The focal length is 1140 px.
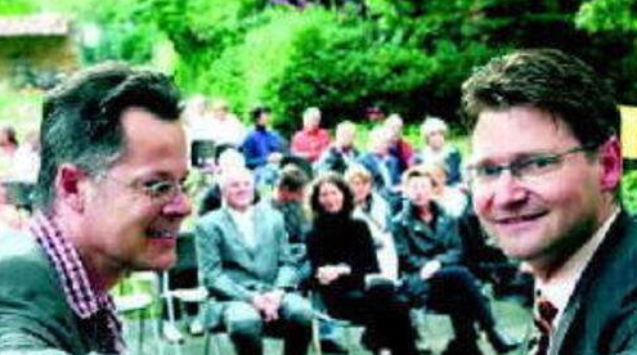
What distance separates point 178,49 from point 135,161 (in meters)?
29.6

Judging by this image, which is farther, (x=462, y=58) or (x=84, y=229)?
(x=462, y=58)

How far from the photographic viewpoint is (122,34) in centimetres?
5498

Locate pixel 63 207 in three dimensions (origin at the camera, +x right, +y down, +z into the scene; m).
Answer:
(-0.41, 0.05, 1.82)

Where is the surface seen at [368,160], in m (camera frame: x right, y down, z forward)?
(0.55, -0.19, 12.47)

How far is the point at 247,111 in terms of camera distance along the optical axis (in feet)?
76.1

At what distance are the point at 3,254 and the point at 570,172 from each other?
0.85m

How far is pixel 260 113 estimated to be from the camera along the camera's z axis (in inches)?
601

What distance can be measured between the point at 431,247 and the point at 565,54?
22.0ft

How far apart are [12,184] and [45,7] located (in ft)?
189

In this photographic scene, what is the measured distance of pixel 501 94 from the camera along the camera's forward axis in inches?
68.4

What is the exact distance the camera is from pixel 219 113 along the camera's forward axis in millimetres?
16803

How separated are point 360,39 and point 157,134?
21702mm

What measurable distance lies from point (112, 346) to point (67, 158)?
32cm

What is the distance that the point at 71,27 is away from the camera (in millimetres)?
64681

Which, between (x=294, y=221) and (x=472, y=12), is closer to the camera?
(x=294, y=221)

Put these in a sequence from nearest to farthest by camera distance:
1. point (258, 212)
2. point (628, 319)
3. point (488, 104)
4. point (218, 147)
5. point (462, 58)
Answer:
point (628, 319), point (488, 104), point (258, 212), point (218, 147), point (462, 58)

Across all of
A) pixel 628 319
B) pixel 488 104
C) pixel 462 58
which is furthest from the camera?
pixel 462 58

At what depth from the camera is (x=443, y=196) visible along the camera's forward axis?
9410 millimetres

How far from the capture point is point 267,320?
7677 mm

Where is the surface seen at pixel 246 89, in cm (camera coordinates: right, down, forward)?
(-153, -188, 2418)

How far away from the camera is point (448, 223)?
28.1ft
